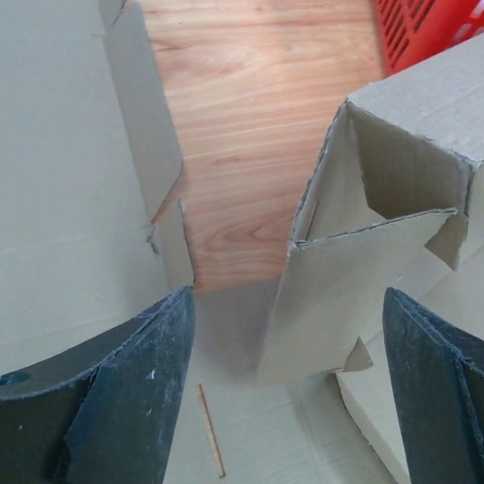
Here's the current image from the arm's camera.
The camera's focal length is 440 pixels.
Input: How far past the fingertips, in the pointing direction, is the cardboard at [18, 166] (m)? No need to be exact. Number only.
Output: 0.16
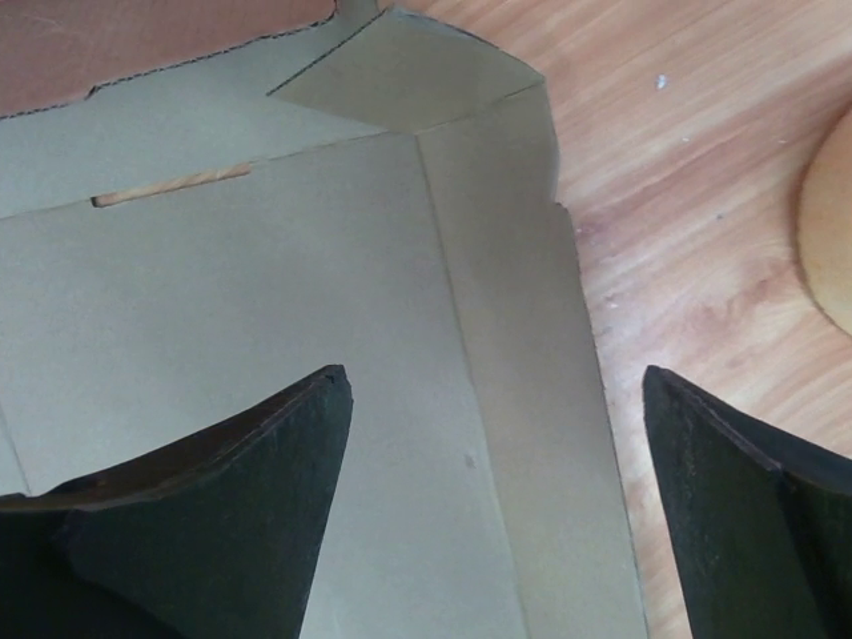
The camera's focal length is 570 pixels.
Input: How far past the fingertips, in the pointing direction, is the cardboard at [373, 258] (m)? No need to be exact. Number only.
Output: 0.07
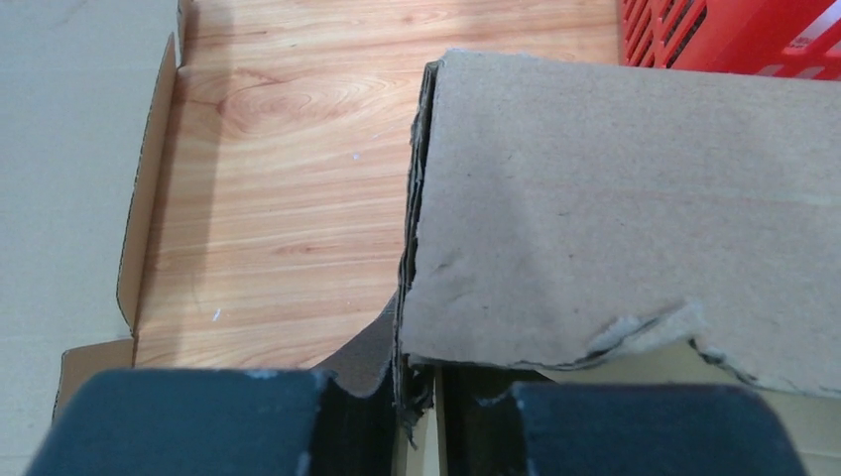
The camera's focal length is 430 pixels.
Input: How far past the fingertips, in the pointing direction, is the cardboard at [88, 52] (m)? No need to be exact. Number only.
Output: 0.21
